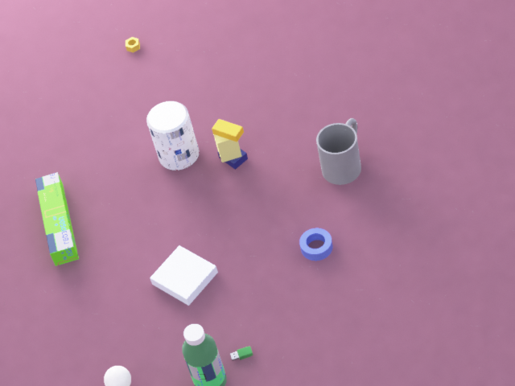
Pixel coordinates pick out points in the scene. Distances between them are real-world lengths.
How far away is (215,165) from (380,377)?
531 mm

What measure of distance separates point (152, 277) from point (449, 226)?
50.1cm

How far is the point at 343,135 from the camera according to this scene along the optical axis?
2295mm

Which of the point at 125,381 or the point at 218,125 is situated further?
the point at 218,125

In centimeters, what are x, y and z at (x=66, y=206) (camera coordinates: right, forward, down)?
(-33.6, 233.9, 2.3)

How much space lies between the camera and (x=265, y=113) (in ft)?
7.962

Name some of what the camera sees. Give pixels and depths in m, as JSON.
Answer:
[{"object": "block", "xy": [228, 130], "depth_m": 2.300}, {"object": "plug", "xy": [241, 353], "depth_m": 2.106}]

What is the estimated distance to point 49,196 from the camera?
7.651ft

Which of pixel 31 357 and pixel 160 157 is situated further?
pixel 160 157

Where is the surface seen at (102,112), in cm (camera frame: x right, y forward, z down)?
(-29.0, 249.0, -15.0)

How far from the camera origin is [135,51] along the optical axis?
257.7cm

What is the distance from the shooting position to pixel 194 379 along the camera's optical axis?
2.053 meters

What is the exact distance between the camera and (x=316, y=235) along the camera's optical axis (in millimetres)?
2222

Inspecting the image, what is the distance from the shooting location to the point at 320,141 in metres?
2.281

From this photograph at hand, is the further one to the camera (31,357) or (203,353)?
(31,357)

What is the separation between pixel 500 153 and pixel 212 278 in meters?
0.542

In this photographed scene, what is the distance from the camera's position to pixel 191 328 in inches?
78.31

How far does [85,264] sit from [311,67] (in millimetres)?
571
